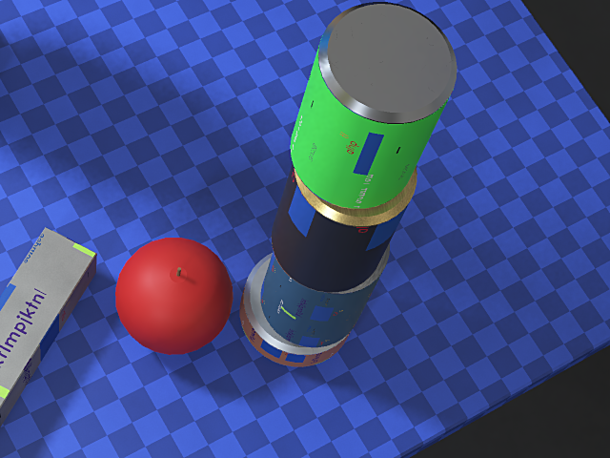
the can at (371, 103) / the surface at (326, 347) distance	0.33 m
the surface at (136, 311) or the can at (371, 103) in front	the can at (371, 103)
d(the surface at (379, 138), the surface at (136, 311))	0.30 m
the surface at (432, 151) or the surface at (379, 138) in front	the surface at (379, 138)
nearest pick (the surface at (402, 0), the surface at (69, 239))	the surface at (69, 239)
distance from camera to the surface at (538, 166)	1.15 m
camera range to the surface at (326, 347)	1.02 m
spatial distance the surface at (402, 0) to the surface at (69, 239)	0.37 m
